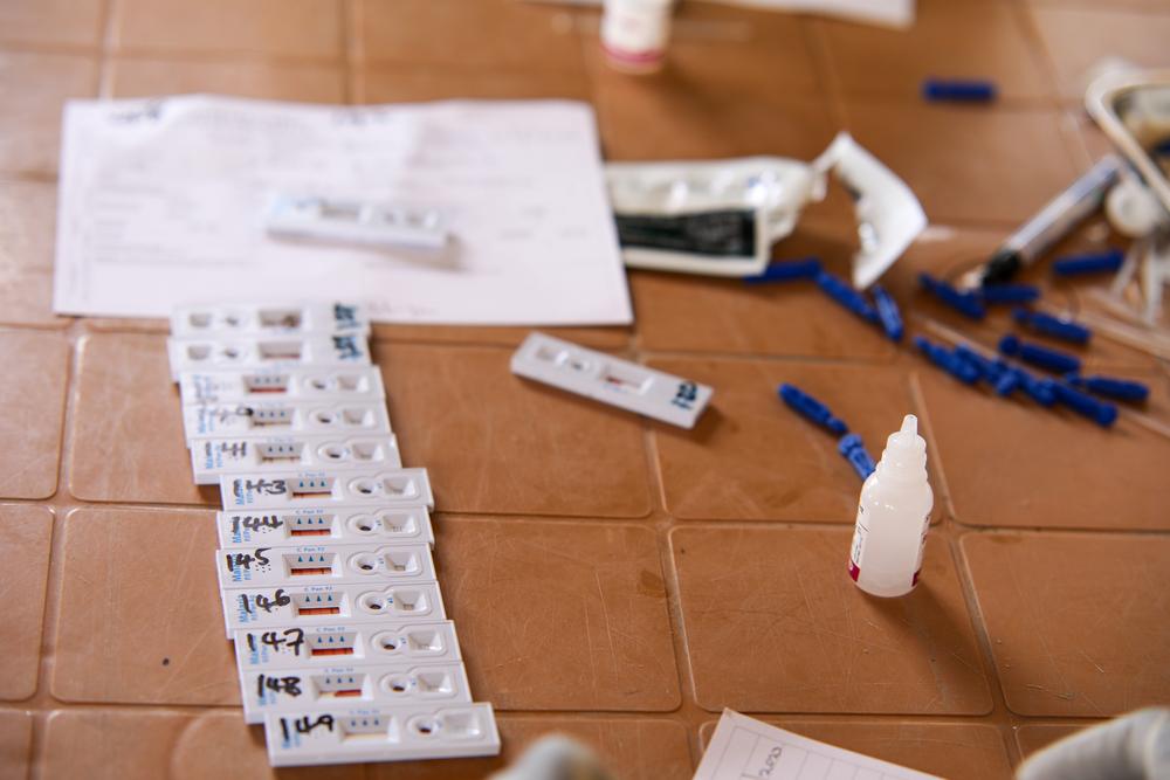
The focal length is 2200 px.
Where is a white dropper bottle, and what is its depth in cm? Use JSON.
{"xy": [894, 517], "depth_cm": 71.1}
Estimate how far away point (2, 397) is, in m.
0.75
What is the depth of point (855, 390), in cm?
80.8
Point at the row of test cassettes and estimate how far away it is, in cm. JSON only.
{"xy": [319, 538], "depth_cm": 72.0}
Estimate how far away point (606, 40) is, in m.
0.94
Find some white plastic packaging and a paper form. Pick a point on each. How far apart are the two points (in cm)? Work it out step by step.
White plastic packaging: at (755, 209), depth ≈ 86.2 cm
Paper form: at (410, 157), depth ≈ 87.8 cm
Difference across the image ≈ 13.8 cm
Depth difference = 87.8 − 86.2 = 1.6 cm
Straight-line distance = √(difference across the image² + depth difference²) = √(13.8² + 1.6²) = 13.9 cm
